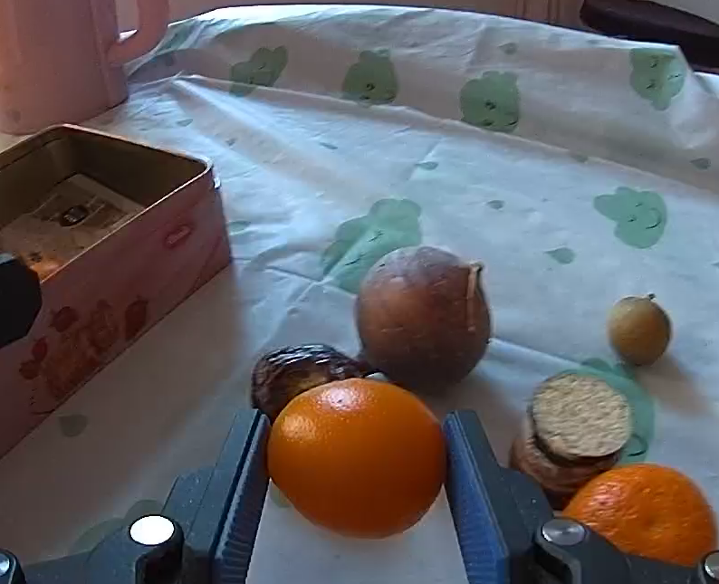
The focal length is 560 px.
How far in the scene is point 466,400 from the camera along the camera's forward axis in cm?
19.0

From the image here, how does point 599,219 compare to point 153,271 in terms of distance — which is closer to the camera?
point 153,271

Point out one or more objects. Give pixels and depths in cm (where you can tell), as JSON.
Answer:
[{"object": "orange", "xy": [357, 459], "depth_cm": 10.4}, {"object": "dark shrivelled fruit", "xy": [305, 373]}, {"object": "small round tan fruit", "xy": [640, 330], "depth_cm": 19.0}, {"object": "large brown fruit", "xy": [423, 314], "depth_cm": 16.8}]

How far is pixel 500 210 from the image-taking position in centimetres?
28.3

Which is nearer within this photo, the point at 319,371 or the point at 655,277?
the point at 319,371

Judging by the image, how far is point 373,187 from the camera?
30.0 centimetres

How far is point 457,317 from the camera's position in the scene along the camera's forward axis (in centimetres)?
16.8

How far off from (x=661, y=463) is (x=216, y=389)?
0.523ft

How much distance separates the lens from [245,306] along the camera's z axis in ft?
0.757

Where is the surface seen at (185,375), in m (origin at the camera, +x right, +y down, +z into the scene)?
(-0.066, 0.032, 0.202)

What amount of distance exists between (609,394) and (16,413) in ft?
0.663

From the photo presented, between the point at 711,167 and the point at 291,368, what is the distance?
29.9cm

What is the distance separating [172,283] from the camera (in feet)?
0.743

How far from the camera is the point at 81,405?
190 mm

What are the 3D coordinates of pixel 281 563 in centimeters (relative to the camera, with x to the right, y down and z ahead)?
(-2.2, 7.8, 14.5)

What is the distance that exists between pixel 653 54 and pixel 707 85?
0.153 ft

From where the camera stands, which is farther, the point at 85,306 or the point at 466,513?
the point at 85,306

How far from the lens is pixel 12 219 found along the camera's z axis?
0.953 ft
